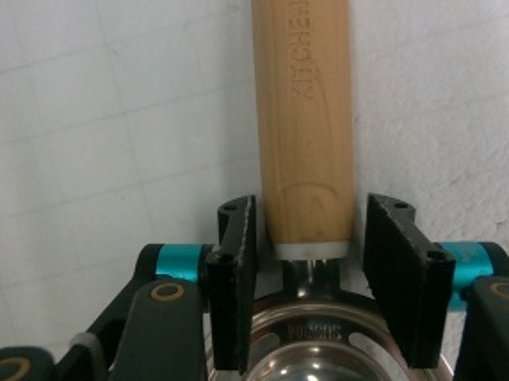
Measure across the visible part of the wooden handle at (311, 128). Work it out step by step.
True span ≈ 2.1 cm
Edges: (260, 130), (351, 127)
Apparent span = √((351 − 260)² + (130 − 127)²) = 91 px
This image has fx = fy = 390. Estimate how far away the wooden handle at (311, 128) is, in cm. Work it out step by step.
Distance = focal length × true span / apparent span = 390 × 2.1 / 91 = 9.0 cm
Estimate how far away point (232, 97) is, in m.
0.106
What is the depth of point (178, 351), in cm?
5.5
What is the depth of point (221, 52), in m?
0.105
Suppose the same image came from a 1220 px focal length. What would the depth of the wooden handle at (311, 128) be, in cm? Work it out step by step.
Distance = focal length × true span / apparent span = 1220 × 2.1 / 91 = 28.2 cm
